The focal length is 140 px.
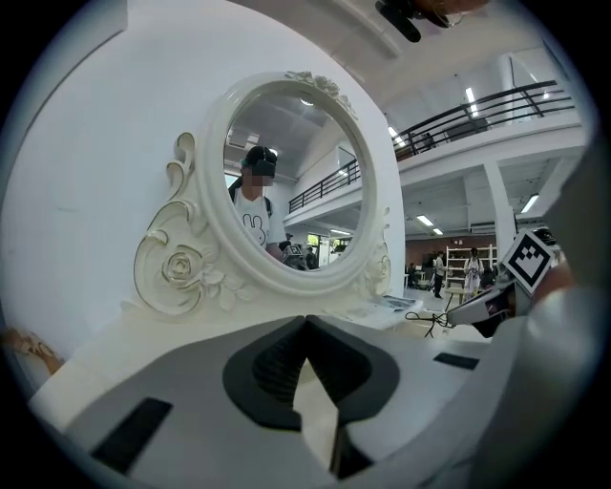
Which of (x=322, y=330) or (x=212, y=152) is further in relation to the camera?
(x=212, y=152)

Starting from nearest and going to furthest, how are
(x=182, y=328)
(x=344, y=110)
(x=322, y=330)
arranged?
(x=322, y=330) → (x=182, y=328) → (x=344, y=110)

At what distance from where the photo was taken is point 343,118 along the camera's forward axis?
1.397 feet

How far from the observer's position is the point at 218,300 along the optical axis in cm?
20.6

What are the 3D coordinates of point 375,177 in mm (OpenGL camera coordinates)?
(248, 221, -444)

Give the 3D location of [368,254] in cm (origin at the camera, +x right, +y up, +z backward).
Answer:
(18.6, -3.9, -39.0)

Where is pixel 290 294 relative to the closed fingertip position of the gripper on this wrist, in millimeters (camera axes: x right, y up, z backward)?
(-33, -50, -157)

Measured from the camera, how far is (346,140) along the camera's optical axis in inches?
18.16

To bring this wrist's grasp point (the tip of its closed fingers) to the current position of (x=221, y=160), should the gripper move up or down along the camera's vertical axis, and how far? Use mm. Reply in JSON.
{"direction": "up", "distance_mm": 190}

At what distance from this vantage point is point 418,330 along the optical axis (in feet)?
0.843

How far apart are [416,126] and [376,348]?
154.04 inches

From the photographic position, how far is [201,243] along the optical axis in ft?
0.650

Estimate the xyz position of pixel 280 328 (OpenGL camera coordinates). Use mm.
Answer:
(-16, -58, -86)

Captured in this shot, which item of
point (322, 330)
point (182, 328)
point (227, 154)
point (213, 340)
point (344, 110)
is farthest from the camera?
point (344, 110)

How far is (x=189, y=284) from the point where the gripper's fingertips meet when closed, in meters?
0.193

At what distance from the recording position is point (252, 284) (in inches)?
9.35

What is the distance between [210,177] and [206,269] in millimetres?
150

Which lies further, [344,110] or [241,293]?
[344,110]

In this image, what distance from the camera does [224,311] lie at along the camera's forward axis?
0.689ft

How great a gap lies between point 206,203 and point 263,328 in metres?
0.205

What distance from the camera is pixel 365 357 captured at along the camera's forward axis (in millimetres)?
52

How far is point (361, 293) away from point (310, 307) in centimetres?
17.6

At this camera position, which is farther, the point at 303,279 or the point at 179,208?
the point at 303,279

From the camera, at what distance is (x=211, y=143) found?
197 millimetres

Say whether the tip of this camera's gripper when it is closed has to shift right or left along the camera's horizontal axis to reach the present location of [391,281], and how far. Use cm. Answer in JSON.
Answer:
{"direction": "right", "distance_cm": 37.9}

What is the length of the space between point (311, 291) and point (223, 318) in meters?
0.173

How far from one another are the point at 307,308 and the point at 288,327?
0.726 feet
